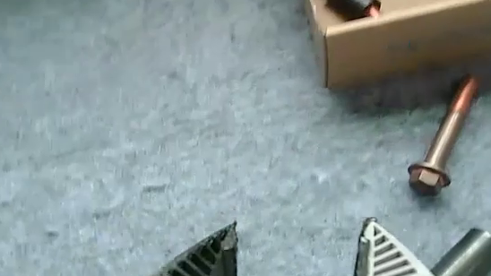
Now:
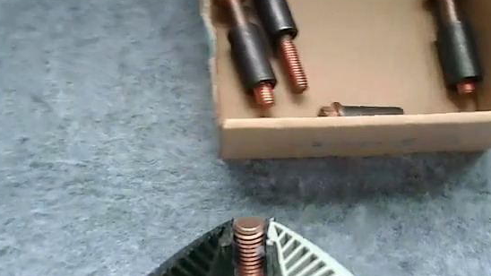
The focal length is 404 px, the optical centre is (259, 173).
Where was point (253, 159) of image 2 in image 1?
[356, 83]
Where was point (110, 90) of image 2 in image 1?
[225, 54]
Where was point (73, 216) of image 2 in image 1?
[211, 154]
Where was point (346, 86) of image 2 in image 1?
[435, 3]
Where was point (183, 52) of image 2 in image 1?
[279, 12]
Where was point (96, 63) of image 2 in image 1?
[211, 37]
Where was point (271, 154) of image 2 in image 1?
[372, 72]
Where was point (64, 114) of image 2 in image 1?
[193, 79]
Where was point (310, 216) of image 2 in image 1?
[422, 121]
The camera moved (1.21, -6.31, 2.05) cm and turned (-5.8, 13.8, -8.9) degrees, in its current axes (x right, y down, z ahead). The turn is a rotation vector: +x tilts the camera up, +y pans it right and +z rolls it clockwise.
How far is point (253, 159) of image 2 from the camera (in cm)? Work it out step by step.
Same point in image 1: (356, 83)
Lens distortion: small
Corrected for the turn = (356, 83) rotated by (5.8, -13.8, 8.9) degrees = (274, 51)
Parallax in y = 51 - 159 = -108 px
Pixels from centre = 51 - 173 = -122 px
Depth = (focal length * move down - pixels from centre * move ahead) / parallax = (404 * (-6.31) - (-122) * 2.05) / (-108) = (-2549.24 - (-250.1)) / (-108) = -2299.14 / (-108) = 21.3 cm
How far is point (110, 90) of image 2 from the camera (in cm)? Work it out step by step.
Same point in image 1: (225, 54)
Lens distortion: small
Corrected for the turn = (225, 54) rotated by (5.8, -13.8, 8.9) degrees = (144, -11)
Parallax in y = -11 - 90 = -101 px
Pixels from centre = -11 - 173 = -184 px
Depth = (focal length * move down - pixels from centre * move ahead) / parallax = (404 * (-6.31) - (-184) * 2.05) / (-101) = (-2549.24 - (-377.2)) / (-101) = -2172.04 / (-101) = 21.5 cm
